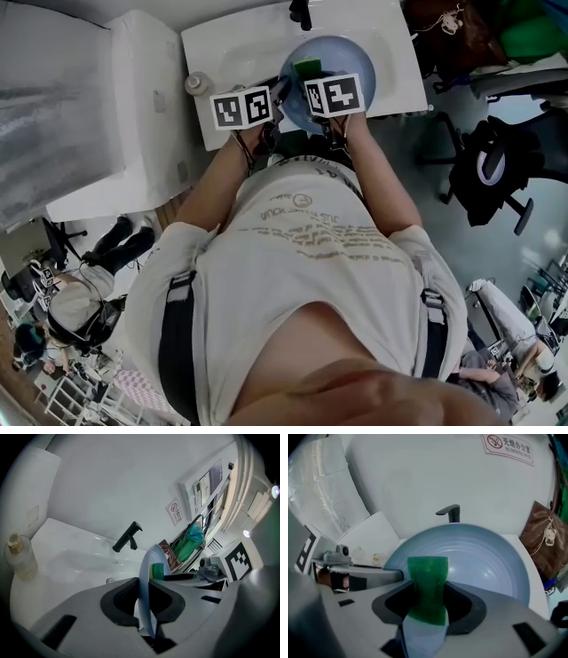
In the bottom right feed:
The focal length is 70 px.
**Question:** Is the green scrubber seen at (426, 586) less than 6 inches out from the lens?
**Answer:** Yes

**Question:** What's the distance between the green scrubber seen at (426, 586) and the spot at (452, 567)? Tell me briefly.
**Answer:** approx 1.9 inches

**Question:** Estimate the camera's range to the spot at (442, 531). Tell me briefly.
**Answer:** Maybe 4.2 inches.

